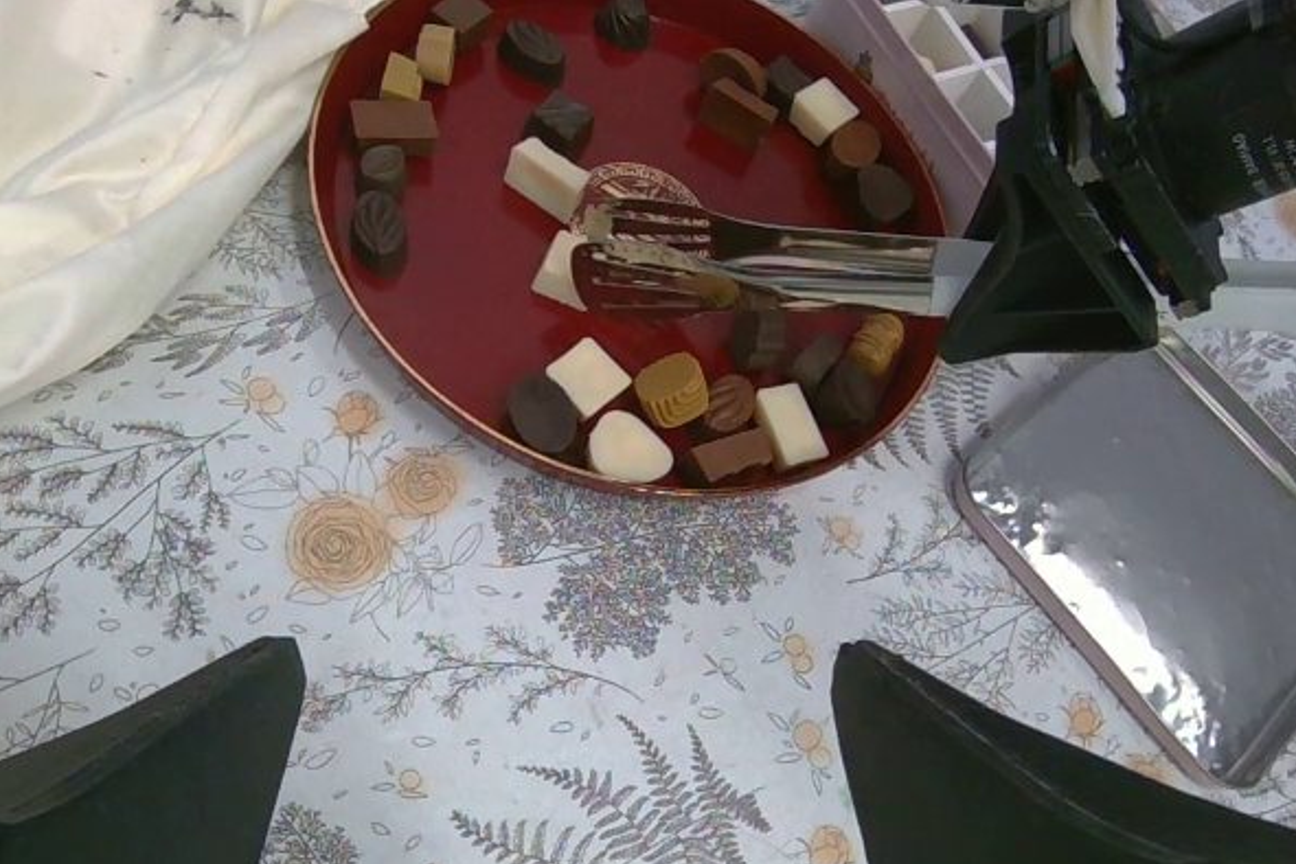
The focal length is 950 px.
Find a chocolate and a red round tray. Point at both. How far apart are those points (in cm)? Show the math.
Chocolate: at (380, 233), depth ≈ 39.2 cm
Red round tray: at (470, 332), depth ≈ 40.1 cm
Difference in the image plane ≈ 5.4 cm
Depth difference = 40.1 - 39.2 = 0.9 cm
Distance = √(difference in the image plane² + depth difference²) = √(5.4² + 0.9²) = 5.5 cm
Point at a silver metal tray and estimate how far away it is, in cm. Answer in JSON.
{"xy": [1207, 569], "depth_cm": 44.9}
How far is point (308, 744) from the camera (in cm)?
32.9
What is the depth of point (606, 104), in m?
0.468
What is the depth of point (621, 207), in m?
0.413
